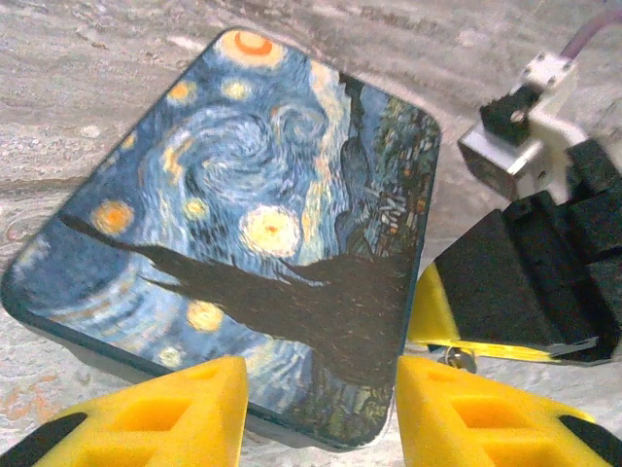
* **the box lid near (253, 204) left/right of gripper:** left
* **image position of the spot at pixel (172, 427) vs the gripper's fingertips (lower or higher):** lower
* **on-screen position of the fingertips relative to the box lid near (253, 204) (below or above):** below
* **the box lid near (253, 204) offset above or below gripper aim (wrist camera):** up by 0.017 m
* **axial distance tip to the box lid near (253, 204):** 0.069 m
